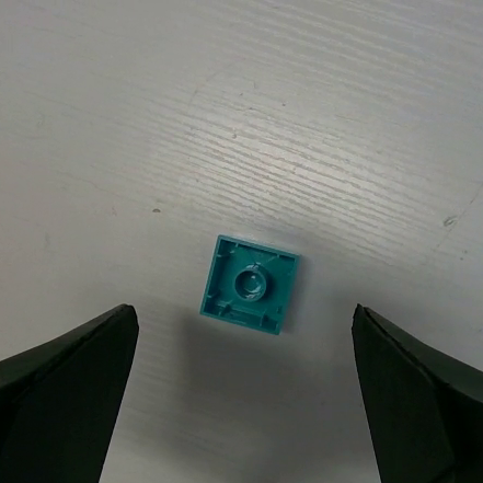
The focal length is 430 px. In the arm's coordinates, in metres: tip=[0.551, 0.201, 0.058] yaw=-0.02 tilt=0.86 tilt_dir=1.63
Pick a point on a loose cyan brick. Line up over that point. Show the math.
Loose cyan brick: at (250, 285)
Going straight down, the gripper lands at: (250, 311)
Offset right in the picture ≈ 0.000 m
Offset up in the picture ≈ 0.010 m
Picture right, in the arm's axes = (cos(yaw), sin(yaw)) = (cos(-0.02), sin(-0.02)) = (1.000, -0.020)
Picture up, in the arm's axes = (-sin(yaw), cos(yaw)) = (0.020, 1.000)
Move = offset right × picture right + offset up × picture up = 0.000 × (1.000, -0.020) + 0.010 × (0.020, 1.000) = (0.000, 0.010) m
Target = tip + move = (0.551, 0.201) + (0.000, 0.010) = (0.551, 0.211) m
Length of the move = √(0.000² + 0.010²) = 0.010 m
Lined up before the move (within 0.02 m)? 0.010 < 0.02, so yes
